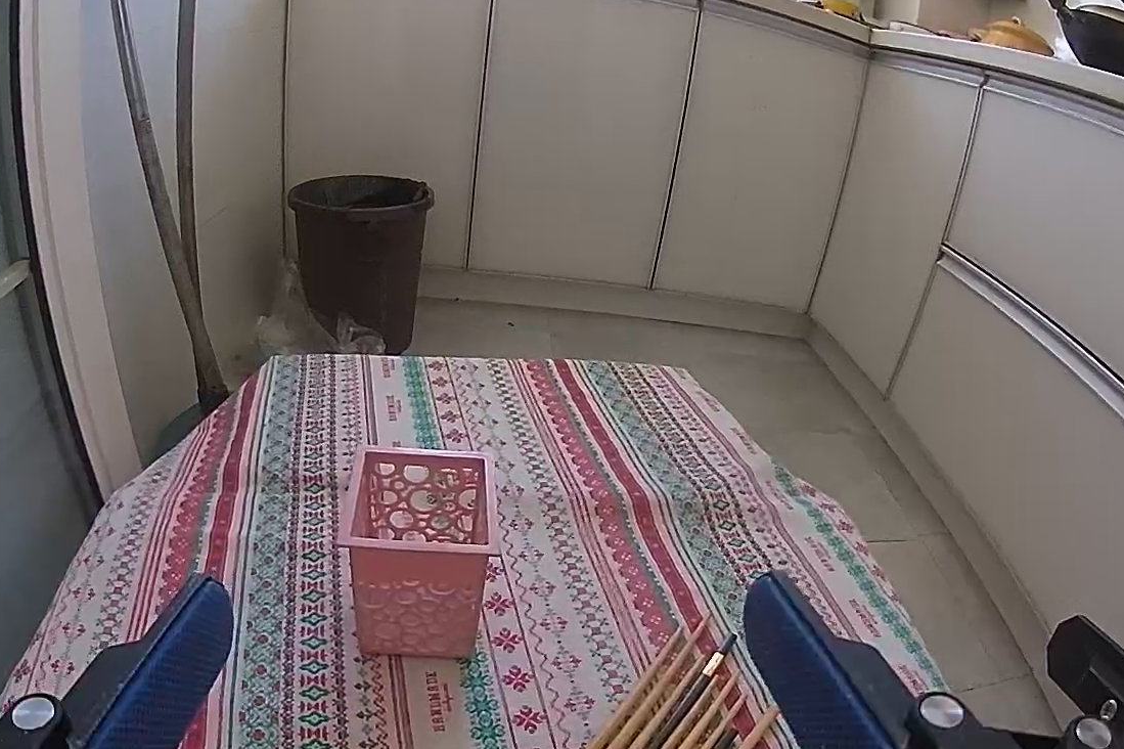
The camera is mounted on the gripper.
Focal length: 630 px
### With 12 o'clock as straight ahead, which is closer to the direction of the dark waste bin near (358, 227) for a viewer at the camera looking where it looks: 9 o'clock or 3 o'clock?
9 o'clock

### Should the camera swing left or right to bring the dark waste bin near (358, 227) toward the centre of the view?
Left

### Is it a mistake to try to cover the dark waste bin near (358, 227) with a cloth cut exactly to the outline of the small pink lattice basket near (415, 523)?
Yes

